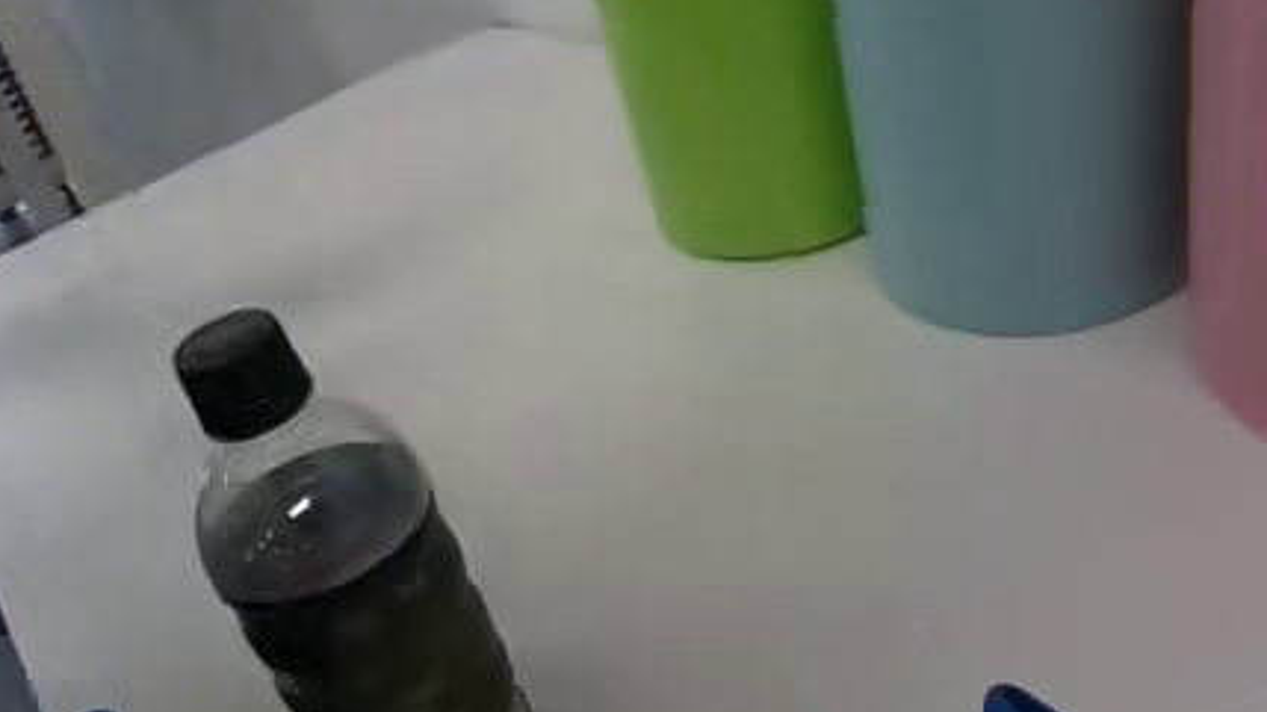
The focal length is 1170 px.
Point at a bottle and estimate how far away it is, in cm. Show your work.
Position in the image: (323, 545)
Edges: (244, 626), (444, 526)
Span in the image = √((444 − 244)² + (626 − 526)²) = 224 px
Actual span ≈ 6.2 cm
Depth = focal length × actual span / span in the image = 1170 × 6.2 / 224 = 32.4 cm
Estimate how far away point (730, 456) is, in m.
0.498
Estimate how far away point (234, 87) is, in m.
1.815
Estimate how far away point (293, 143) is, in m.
0.989
